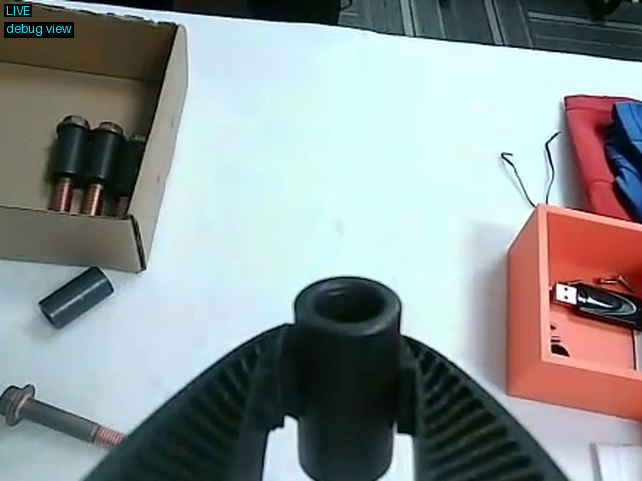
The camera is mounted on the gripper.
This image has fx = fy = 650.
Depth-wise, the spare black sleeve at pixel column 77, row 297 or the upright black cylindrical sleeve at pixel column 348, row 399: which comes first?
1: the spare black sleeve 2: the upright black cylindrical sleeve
2: the upright black cylindrical sleeve
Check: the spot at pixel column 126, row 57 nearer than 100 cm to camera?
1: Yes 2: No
1: Yes
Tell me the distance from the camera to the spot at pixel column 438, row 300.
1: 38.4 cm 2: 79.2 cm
1: 38.4 cm
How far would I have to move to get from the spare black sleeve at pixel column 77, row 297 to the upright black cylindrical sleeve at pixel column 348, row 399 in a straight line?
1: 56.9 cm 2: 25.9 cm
2: 25.9 cm
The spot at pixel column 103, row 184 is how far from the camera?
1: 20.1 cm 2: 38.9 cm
2: 38.9 cm
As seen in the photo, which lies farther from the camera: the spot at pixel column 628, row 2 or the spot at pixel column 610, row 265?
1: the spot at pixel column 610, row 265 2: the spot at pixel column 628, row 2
2: the spot at pixel column 628, row 2
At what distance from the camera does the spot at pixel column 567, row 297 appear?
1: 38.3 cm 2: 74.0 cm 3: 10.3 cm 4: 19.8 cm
1: 38.3 cm
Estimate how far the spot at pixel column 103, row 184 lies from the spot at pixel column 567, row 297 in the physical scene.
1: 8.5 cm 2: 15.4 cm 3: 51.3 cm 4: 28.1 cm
4: 28.1 cm
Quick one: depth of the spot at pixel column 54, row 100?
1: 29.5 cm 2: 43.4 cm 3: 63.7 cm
2: 43.4 cm
